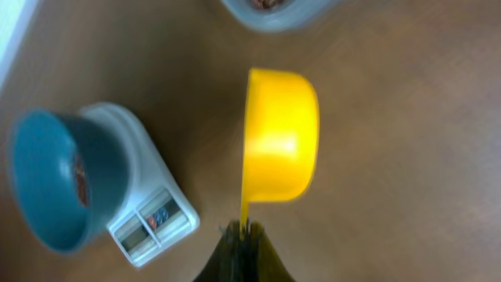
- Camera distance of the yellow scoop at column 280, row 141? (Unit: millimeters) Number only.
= 102
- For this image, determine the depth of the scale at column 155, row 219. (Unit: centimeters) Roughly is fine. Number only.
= 33
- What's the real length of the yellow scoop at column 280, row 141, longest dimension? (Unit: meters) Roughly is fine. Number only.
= 0.06
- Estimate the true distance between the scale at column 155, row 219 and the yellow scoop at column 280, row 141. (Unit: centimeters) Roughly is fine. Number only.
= 29
